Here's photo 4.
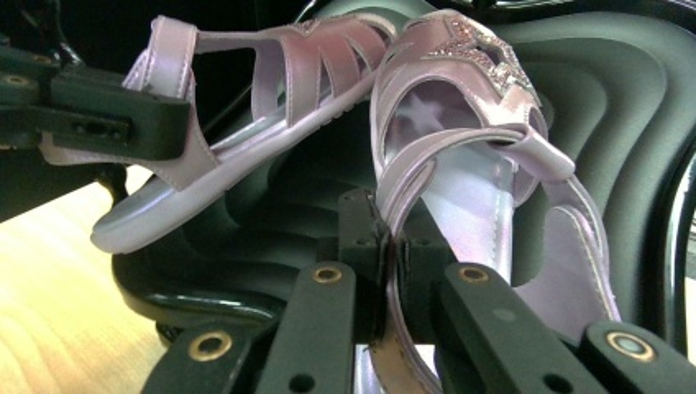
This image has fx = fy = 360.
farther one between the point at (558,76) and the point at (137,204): The point at (558,76)
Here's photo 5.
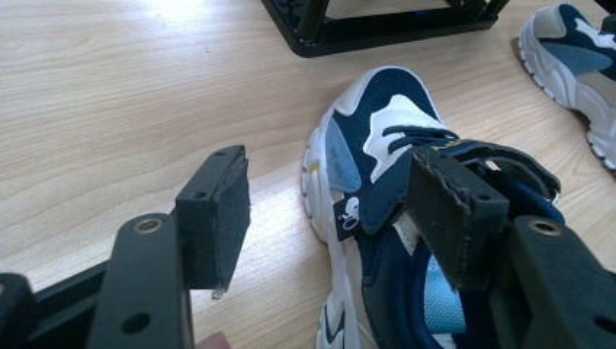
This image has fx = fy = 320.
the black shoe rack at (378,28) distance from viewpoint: 29 centimeters
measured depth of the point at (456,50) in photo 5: 33 centimeters
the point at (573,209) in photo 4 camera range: 11 centimeters
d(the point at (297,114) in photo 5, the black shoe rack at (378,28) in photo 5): 13 centimeters
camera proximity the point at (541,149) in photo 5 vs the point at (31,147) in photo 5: The point at (31,147) in photo 5
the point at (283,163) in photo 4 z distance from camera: 23 centimeters
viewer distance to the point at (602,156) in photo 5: 30 centimeters
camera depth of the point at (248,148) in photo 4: 16 centimeters
